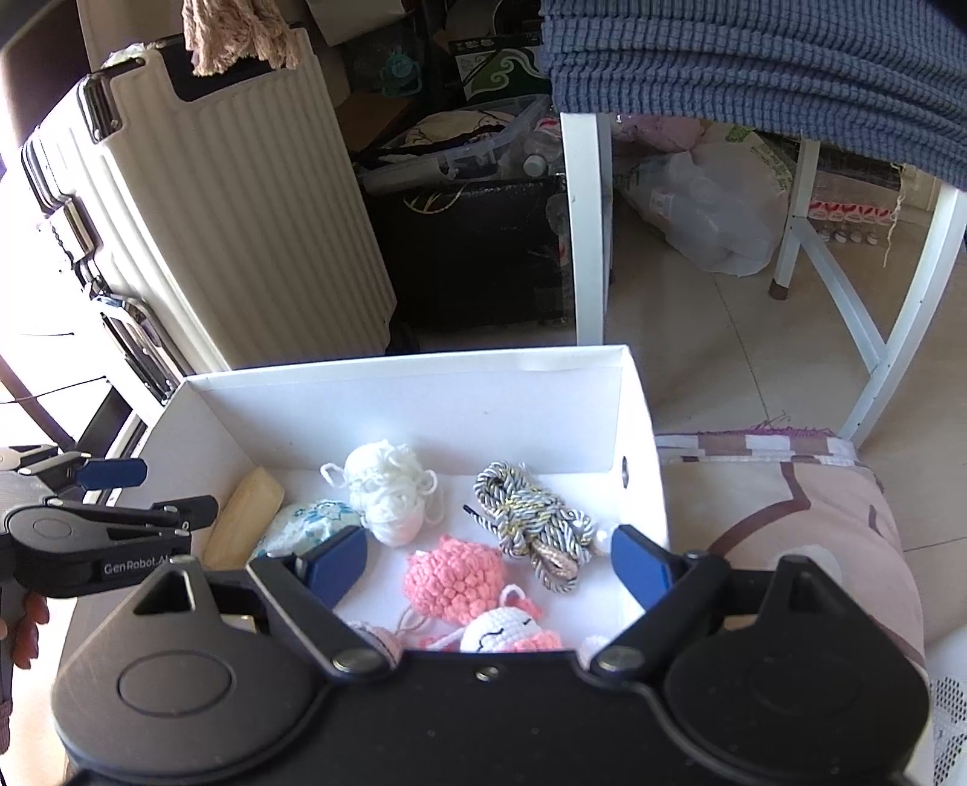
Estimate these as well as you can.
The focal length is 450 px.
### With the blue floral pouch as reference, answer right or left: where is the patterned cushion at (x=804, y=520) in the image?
right

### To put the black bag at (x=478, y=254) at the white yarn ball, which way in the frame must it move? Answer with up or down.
down

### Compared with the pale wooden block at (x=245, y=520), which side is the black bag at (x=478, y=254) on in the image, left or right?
right

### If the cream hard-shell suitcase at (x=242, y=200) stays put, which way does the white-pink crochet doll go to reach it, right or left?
left

